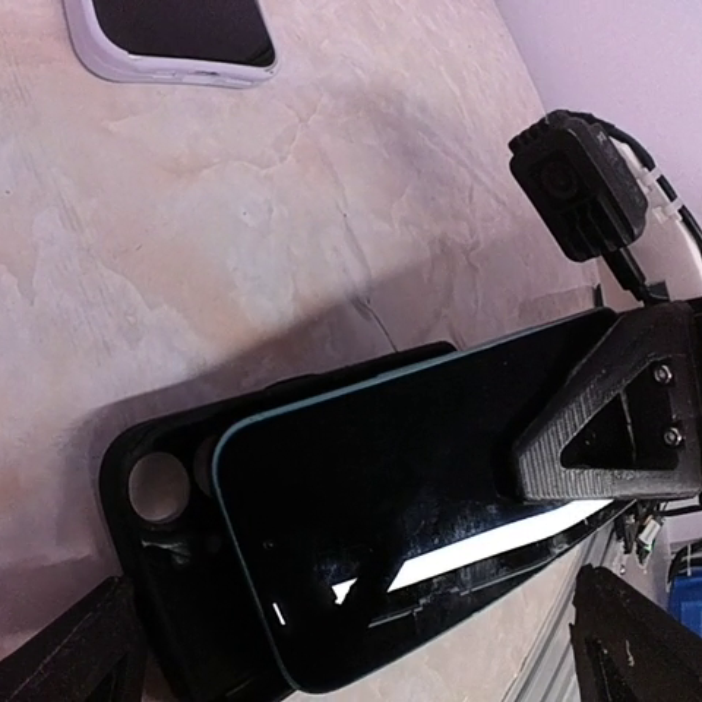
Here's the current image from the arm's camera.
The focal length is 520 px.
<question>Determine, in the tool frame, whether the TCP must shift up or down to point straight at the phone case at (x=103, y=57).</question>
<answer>Up.</answer>
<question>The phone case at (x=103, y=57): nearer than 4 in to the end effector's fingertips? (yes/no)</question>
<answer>No.</answer>
